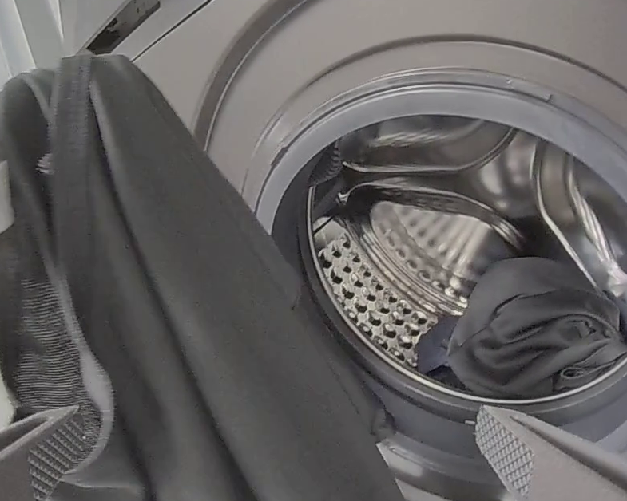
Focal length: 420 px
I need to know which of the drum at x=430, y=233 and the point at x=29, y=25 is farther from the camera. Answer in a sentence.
It's the point at x=29, y=25.
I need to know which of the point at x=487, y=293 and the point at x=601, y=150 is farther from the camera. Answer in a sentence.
It's the point at x=487, y=293.
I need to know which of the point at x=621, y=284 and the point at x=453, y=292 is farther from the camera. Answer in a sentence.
It's the point at x=453, y=292.
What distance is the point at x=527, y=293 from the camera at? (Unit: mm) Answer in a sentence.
It's about 410 millimeters away.
